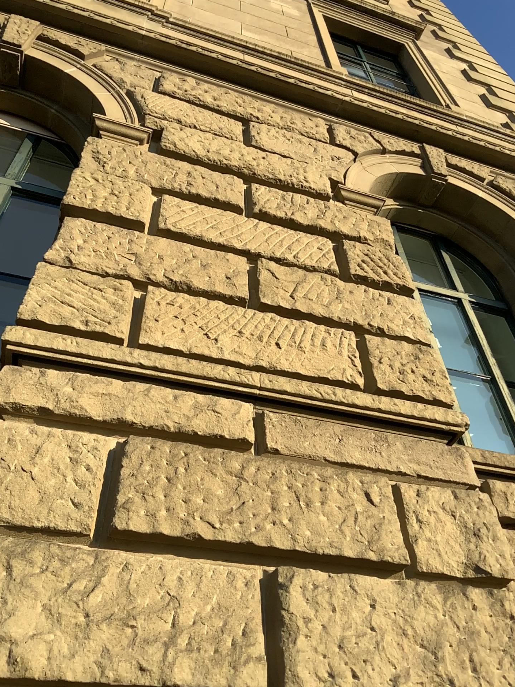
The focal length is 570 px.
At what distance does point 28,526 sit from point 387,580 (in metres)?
1.43

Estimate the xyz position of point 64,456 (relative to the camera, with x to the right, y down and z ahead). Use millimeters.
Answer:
(-782, 457, 2318)

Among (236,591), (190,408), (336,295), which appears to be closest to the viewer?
(236,591)

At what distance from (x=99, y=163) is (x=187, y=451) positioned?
2387 millimetres

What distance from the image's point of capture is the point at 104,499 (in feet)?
7.26

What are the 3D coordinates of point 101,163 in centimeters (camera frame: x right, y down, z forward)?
(-108, -125, 396)

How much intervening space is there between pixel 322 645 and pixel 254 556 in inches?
16.0

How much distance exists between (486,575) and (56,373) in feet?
6.98

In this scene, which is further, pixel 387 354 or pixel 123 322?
pixel 387 354

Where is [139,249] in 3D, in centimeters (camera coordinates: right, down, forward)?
(-70, -56, 341)

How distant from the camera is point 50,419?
2.47 metres

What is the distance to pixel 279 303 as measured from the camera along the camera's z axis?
11.3 feet

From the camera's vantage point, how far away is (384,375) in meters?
3.28

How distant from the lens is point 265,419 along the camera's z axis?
9.37ft

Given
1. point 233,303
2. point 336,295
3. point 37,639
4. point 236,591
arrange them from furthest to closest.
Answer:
point 336,295, point 233,303, point 236,591, point 37,639

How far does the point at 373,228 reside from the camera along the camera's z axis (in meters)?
4.44

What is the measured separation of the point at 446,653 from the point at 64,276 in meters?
2.47

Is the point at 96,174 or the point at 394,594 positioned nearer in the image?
the point at 394,594

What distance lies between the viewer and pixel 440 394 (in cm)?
330

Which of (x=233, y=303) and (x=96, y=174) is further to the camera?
(x=96, y=174)

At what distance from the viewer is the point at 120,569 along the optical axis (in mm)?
2050

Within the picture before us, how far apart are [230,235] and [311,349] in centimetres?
105

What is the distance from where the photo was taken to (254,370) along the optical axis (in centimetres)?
301
